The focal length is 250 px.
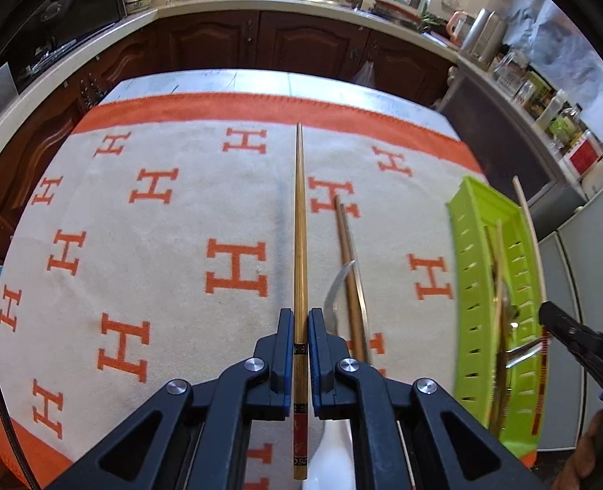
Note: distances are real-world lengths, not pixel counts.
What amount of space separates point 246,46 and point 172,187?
2.433ft

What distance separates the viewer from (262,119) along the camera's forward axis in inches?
10.83

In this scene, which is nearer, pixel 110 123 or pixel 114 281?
pixel 114 281

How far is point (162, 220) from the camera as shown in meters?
0.189

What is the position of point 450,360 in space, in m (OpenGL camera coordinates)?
(0.132, -0.100, -0.174)

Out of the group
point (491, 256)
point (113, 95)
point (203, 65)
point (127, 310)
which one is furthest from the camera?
point (203, 65)

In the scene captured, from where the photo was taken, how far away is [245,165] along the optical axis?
233 mm

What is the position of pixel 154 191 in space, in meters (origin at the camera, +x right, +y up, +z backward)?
(-0.137, 0.052, -0.201)

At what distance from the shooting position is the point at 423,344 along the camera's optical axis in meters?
0.177

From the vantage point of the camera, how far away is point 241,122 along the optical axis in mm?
266

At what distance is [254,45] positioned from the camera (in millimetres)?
625

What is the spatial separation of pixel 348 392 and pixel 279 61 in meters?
0.925

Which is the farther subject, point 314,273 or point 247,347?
point 314,273

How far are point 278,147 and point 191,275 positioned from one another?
162 mm

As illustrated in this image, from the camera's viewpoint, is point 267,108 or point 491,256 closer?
point 491,256

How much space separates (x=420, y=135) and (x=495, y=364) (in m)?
0.328

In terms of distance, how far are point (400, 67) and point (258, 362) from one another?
1.008 metres

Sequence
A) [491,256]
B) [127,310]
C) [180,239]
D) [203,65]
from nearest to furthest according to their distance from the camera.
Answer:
[127,310] < [180,239] < [491,256] < [203,65]

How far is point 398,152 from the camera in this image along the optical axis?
0.958ft

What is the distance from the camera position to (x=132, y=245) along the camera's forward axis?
0.568 feet

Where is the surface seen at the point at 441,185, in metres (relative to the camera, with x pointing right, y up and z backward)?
(0.181, 0.079, -0.281)

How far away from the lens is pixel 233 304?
169 millimetres

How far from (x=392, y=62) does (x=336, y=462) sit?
1.034 metres
